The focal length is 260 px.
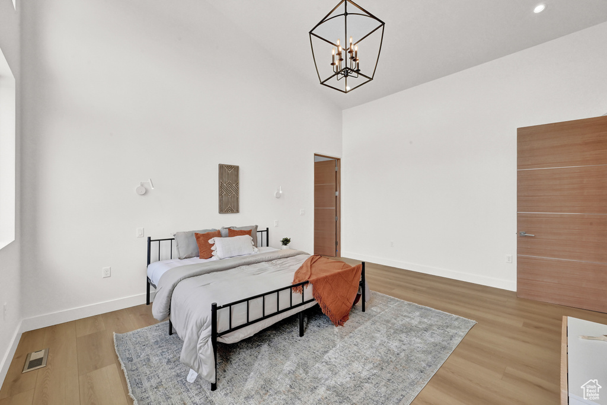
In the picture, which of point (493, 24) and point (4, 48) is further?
point (493, 24)

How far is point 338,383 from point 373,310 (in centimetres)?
129

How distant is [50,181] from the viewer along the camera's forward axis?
2572 millimetres

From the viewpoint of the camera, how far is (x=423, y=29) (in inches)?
133

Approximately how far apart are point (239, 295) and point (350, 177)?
407cm

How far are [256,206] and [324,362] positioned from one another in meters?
2.70

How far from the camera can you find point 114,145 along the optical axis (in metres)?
2.91

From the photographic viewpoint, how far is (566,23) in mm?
3035

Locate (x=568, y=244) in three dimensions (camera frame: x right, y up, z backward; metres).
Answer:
(3.20, -0.51, -3.14)

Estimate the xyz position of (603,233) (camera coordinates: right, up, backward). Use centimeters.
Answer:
(340, -35, -296)

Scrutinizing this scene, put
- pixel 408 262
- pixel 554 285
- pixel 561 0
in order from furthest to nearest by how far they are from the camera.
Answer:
pixel 408 262 > pixel 554 285 > pixel 561 0

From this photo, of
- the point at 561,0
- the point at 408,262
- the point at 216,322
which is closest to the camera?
the point at 216,322

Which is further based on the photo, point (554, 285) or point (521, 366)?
point (554, 285)

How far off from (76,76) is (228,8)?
2.16 metres

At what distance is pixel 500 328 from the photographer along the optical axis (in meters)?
2.58

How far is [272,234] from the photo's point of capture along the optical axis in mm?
4480

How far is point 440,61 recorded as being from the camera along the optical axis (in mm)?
3912

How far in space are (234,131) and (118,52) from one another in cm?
158

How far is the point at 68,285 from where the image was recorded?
2.68 m

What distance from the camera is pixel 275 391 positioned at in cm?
172

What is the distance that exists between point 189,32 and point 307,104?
2229 millimetres

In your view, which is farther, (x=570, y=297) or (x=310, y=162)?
(x=310, y=162)

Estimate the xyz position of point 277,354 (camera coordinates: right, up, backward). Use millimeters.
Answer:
(-214, -1229, -2113)
